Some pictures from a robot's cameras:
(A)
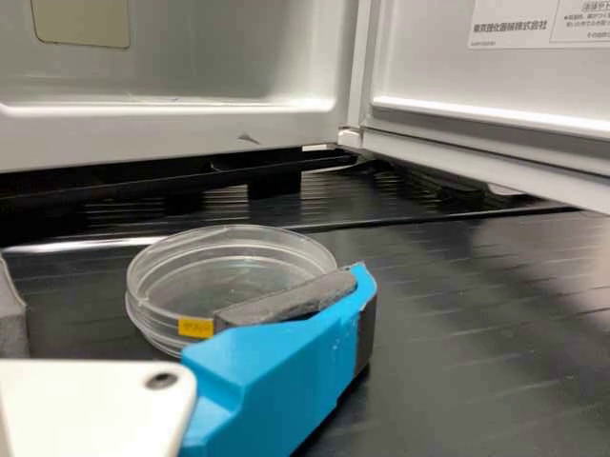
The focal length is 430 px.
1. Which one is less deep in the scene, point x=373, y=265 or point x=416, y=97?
Point x=373, y=265
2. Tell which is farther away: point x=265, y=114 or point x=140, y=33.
Point x=140, y=33
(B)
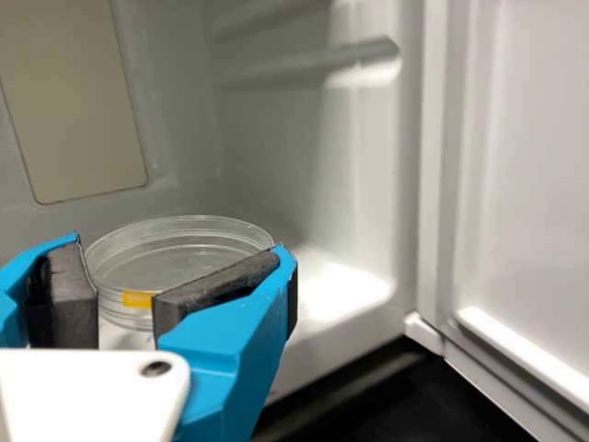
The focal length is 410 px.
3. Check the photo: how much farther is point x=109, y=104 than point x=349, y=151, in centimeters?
~14.5cm
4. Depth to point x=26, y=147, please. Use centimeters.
~37.9cm
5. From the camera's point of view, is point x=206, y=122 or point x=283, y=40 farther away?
Point x=206, y=122
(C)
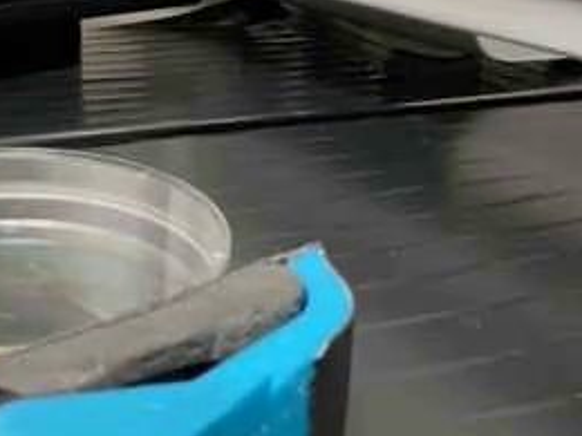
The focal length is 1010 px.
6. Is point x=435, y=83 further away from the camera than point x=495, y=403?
Yes
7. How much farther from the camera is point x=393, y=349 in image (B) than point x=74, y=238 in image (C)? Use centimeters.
4.5cm
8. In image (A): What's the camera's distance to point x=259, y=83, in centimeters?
~48.4cm
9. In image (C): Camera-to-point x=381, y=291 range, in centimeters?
~23.0cm
